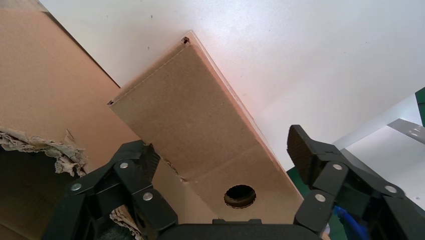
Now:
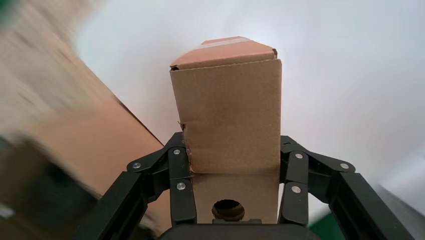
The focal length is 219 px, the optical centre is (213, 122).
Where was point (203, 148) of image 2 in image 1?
moved
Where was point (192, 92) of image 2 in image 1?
moved
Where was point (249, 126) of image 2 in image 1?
moved
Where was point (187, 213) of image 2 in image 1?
on the gripper
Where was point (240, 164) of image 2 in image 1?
moved
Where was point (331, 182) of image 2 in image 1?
on the gripper
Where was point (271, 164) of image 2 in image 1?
moved
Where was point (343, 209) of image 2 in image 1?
on the gripper
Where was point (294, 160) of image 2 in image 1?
on the gripper
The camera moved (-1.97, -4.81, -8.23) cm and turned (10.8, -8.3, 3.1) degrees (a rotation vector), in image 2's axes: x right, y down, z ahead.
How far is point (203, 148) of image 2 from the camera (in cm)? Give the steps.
In image 1: it moved, so can't triangulate
Depth ≈ 11.9 cm
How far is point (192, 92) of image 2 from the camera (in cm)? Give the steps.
In image 1: it moved, so can't triangulate
Depth ≈ 10.5 cm
